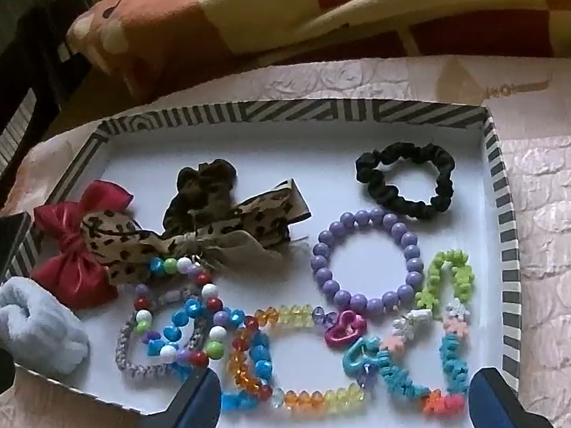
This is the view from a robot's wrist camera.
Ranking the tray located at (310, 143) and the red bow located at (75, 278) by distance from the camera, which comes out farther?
tray

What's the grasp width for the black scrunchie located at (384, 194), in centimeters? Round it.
6

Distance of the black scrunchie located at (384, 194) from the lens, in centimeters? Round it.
25

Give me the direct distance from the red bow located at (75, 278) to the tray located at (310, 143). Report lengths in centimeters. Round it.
19

